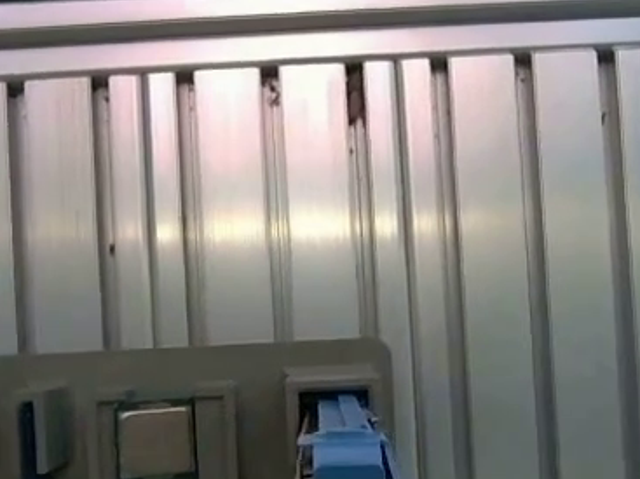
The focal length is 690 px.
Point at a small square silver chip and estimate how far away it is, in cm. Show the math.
Pixel: (154, 439)
Opposite edges: (117, 444), (192, 441)
Apparent size = √((192 − 117)² + (444 − 441)²) = 75 px
True size ≈ 3.2 cm
Distance from the camera = focal length × true size ÷ apparent size = 690 × 3.2 ÷ 75 = 29.4 cm
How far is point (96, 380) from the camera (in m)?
0.310
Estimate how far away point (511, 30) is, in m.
0.327
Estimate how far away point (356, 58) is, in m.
0.327
